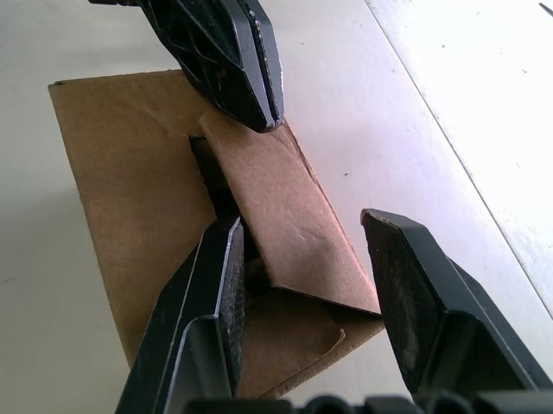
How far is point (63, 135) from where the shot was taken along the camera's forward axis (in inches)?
3.95

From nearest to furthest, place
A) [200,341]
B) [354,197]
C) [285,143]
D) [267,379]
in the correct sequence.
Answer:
[200,341] < [267,379] < [285,143] < [354,197]

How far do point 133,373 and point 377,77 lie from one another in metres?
0.24

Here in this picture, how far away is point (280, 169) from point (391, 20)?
0.23m

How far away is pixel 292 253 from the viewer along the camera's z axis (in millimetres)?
95

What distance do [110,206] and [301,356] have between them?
0.218 ft

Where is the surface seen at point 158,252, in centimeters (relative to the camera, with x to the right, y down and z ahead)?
(-3.2, 1.3, 9.3)

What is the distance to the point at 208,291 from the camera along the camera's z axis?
6.4 centimetres

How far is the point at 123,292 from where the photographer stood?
8.6 cm

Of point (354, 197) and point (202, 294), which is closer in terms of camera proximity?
point (202, 294)

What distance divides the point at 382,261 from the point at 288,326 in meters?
0.03

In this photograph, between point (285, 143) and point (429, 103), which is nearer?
point (285, 143)

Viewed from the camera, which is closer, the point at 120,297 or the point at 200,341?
the point at 200,341

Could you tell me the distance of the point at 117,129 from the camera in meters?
0.10

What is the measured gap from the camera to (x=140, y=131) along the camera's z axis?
0.11 meters

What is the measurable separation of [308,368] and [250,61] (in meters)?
0.09

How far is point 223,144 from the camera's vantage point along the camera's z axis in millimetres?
111

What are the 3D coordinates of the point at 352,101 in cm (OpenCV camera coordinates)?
(5.0, -6.8, 22.0)

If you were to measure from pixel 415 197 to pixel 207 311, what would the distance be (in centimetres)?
17.6

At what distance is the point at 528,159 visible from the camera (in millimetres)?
250

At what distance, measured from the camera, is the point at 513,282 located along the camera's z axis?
0.649 ft

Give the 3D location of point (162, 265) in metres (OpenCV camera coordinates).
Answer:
(-0.031, 0.016, 0.092)

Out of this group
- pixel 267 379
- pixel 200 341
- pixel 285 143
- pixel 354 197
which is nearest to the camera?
pixel 200 341
